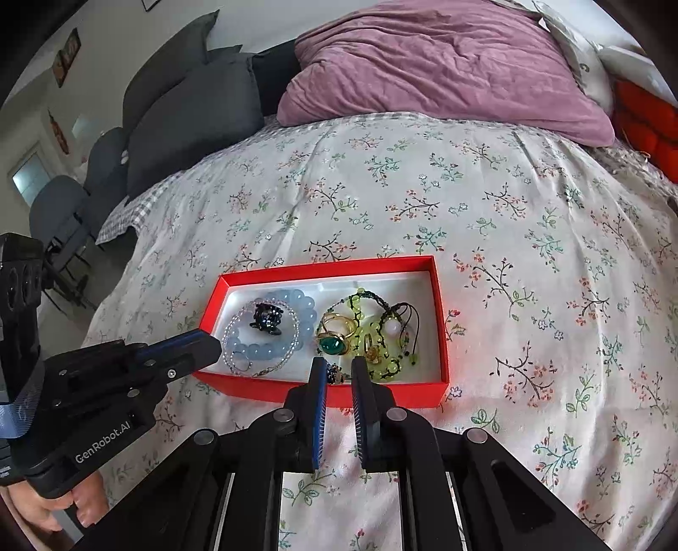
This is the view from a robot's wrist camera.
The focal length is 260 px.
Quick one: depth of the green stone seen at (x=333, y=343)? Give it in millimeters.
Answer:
162
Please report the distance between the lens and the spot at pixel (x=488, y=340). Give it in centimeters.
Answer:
17.8
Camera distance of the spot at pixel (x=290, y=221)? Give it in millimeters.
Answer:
313
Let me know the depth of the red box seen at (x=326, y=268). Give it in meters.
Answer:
0.196
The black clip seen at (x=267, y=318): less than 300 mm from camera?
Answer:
Yes.
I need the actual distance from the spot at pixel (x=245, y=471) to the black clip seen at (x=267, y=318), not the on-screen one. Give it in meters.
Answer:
0.136
